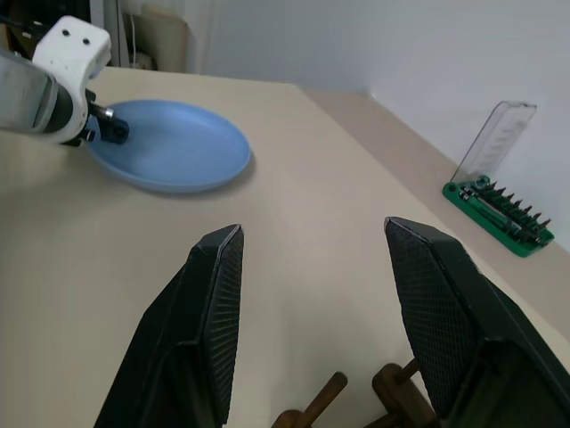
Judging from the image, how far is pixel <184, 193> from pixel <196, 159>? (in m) about 0.066 m
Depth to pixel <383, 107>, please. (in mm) about 808 mm
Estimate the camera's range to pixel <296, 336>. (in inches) about 11.4 in
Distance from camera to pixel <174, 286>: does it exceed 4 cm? yes
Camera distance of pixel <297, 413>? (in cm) about 23.1 cm
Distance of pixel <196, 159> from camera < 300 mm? no
